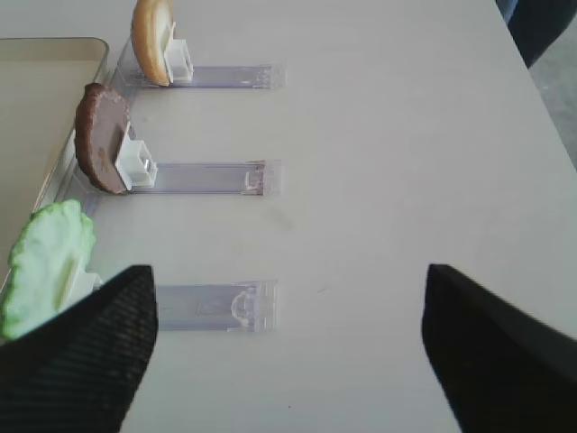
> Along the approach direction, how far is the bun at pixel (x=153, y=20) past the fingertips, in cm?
34.7 cm ahead.
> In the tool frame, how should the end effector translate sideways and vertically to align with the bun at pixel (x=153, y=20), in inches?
Go 5.0 in left and 2.9 in up.
